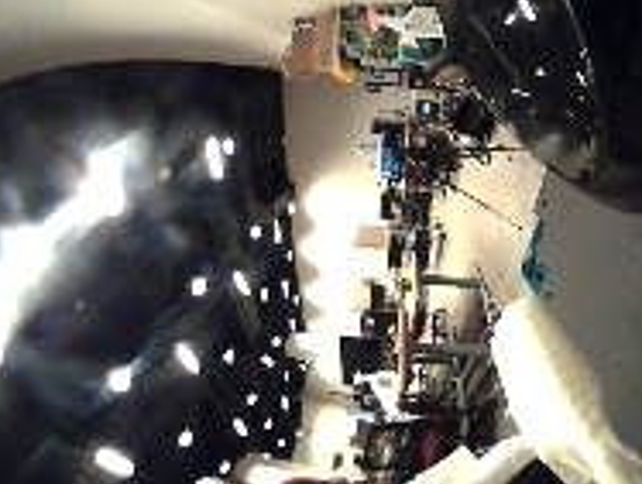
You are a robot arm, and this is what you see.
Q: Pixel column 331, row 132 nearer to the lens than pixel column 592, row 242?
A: No
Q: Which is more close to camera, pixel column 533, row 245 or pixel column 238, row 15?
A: Pixel column 533, row 245 is closest.
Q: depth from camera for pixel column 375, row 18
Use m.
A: 0.7 meters, roughly.
